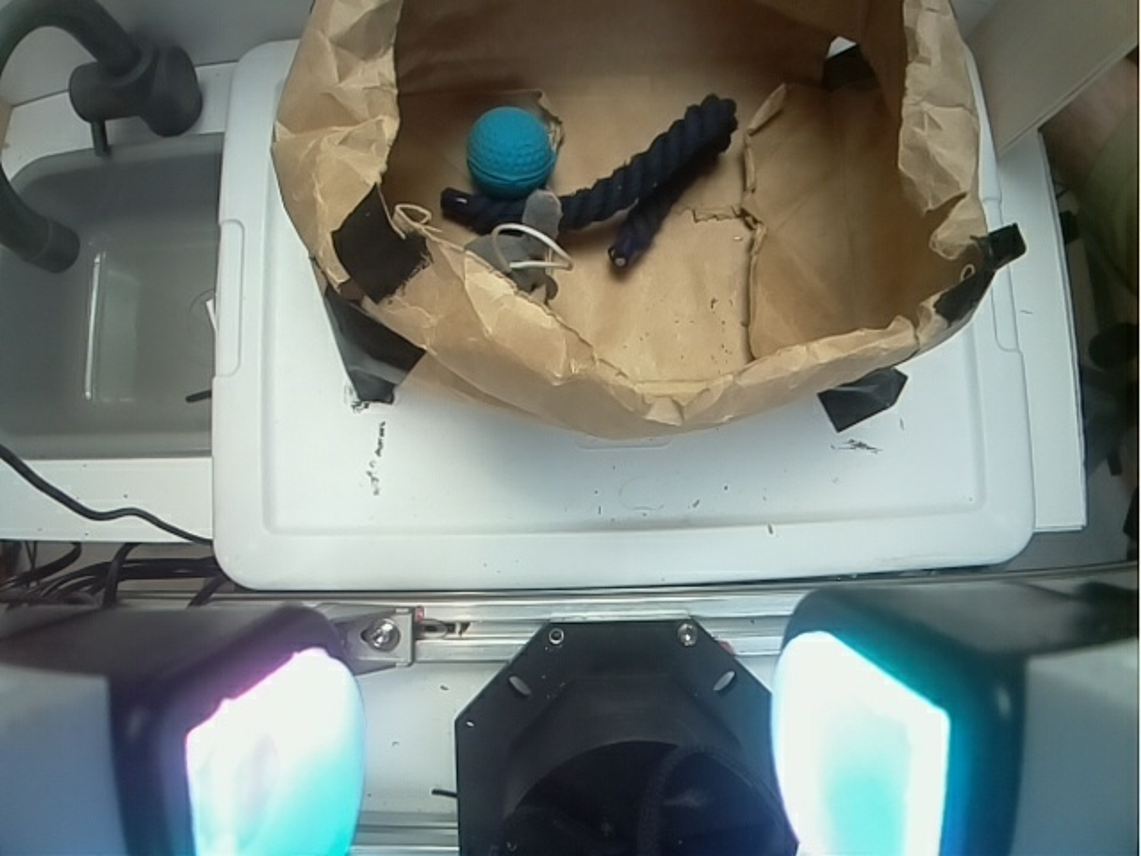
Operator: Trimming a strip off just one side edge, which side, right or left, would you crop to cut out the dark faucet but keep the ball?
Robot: Left
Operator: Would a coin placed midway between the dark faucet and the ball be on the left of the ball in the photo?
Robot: Yes
